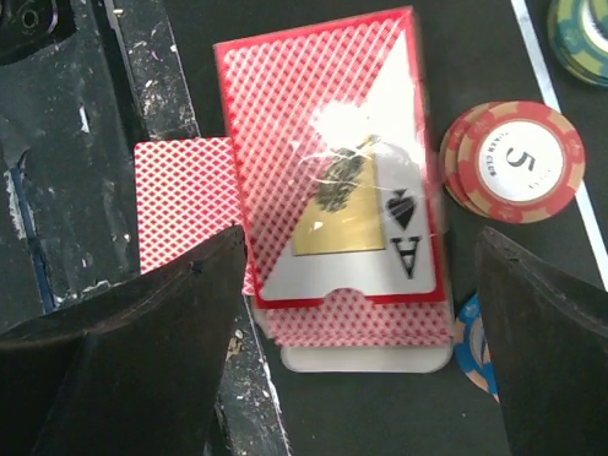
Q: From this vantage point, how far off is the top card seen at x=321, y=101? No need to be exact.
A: 15 centimetres
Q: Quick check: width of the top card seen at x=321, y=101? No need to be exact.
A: 6 centimetres
